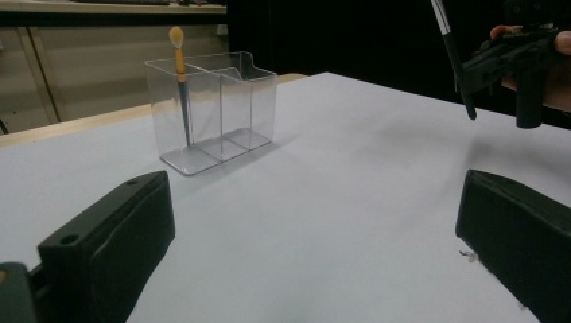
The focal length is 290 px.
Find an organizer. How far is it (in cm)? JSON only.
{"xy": [213, 109], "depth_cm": 27.9}
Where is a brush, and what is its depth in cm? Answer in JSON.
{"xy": [175, 34], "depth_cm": 21.0}
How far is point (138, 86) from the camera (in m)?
1.522
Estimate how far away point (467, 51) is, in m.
0.981
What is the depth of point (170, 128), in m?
0.278
